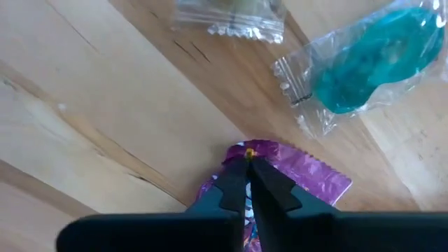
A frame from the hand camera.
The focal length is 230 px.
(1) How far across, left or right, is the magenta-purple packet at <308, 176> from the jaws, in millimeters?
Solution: right 28
